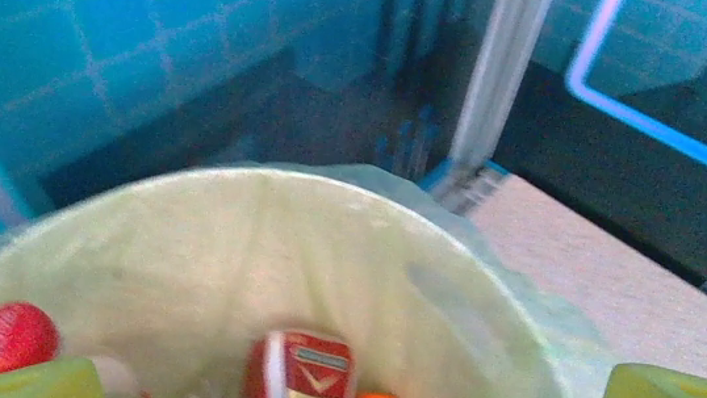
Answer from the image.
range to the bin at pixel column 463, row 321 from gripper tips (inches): 6.8
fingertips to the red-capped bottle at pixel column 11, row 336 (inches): 6.7
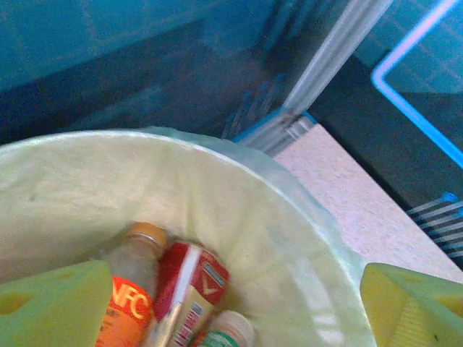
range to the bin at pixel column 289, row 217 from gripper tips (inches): 3.4
